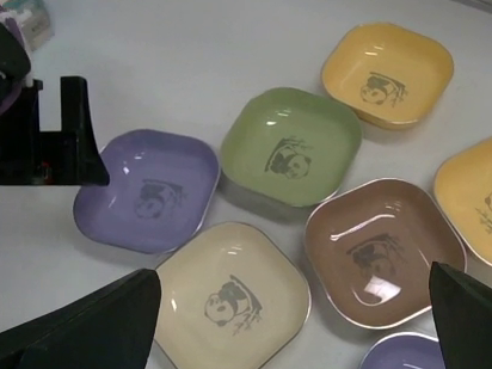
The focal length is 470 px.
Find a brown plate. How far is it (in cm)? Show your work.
Position in the image: (375, 237)
Edges: (354, 189), (417, 315)
Size in the image = √((417 - 354)² + (315 - 189)²) = 141 px
Physical size ≈ 14.2 cm
Distance from the camera = focal length · physical size / size in the image = 470 · 14.2 / 141 = 47.3 cm
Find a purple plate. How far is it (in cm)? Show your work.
Position in the image: (149, 211)
Edges: (127, 247), (165, 133)
Size in the image = √((165 - 127)² + (247 - 133)²) = 120 px
Physical size ≈ 13.6 cm
Distance from the camera = focal length · physical size / size in the image = 470 · 13.6 / 120 = 53.3 cm
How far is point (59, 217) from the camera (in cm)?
52.4
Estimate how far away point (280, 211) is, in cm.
51.8
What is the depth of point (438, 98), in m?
0.56
